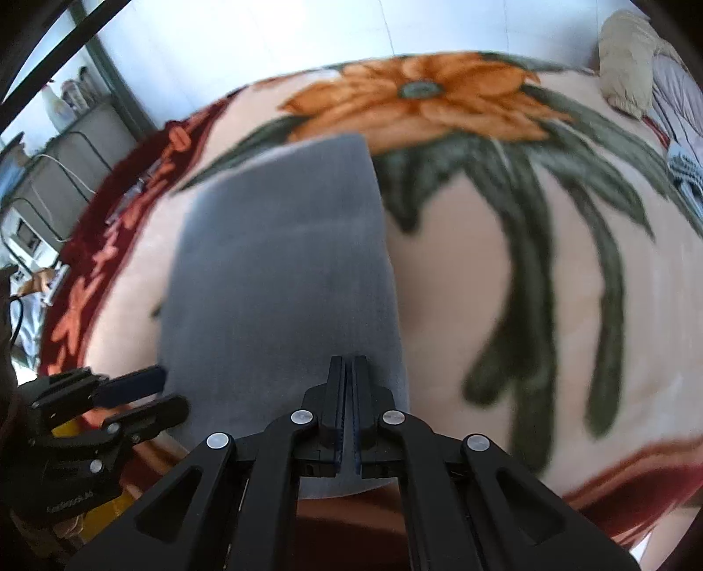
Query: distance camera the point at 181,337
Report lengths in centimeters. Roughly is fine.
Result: Somewhere near 15 cm.
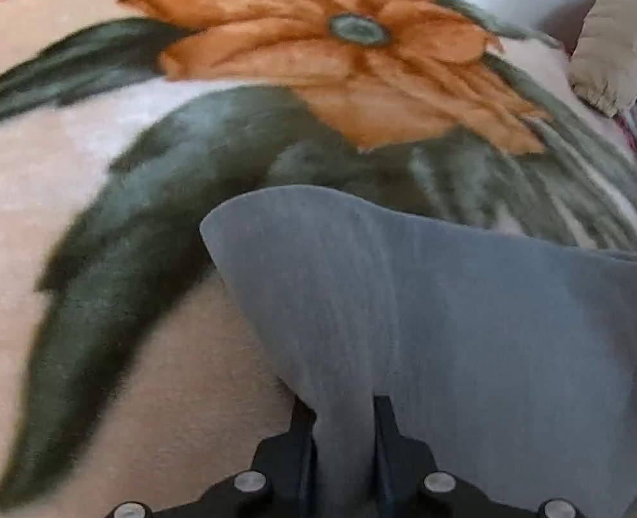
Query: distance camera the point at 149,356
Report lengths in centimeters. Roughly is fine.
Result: Somewhere near 13 cm.
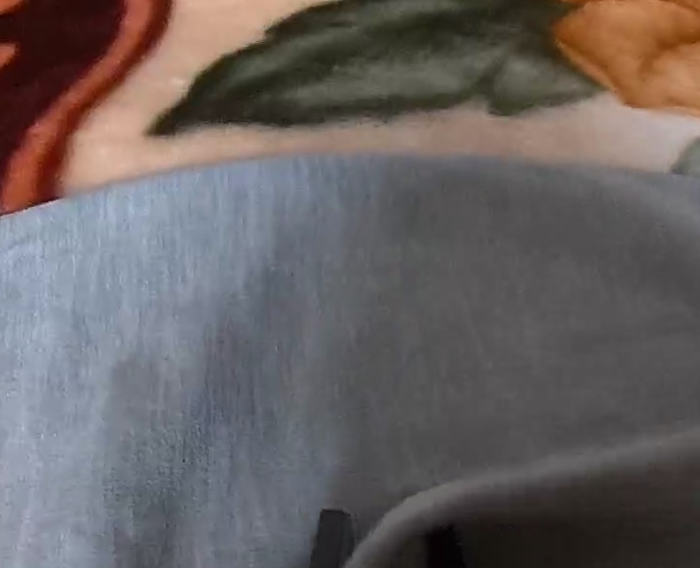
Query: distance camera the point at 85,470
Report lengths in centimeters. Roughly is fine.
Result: Somewhere near 12 cm.
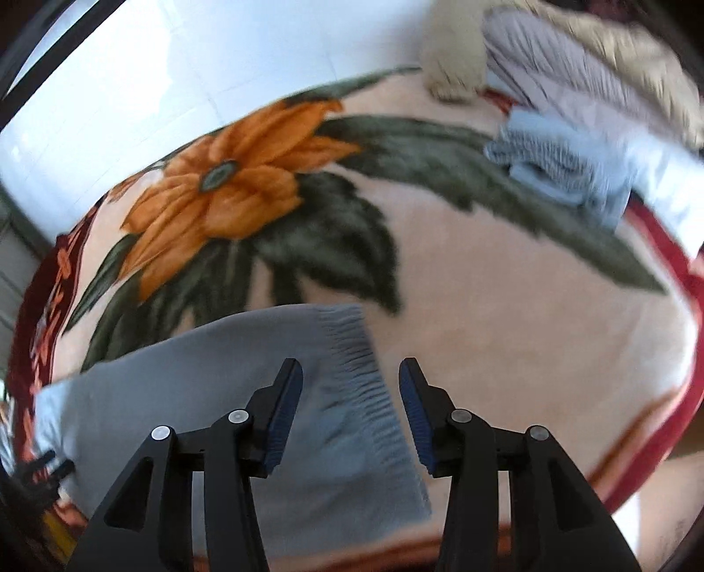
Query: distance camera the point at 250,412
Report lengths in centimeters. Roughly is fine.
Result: Somewhere near 8 cm.
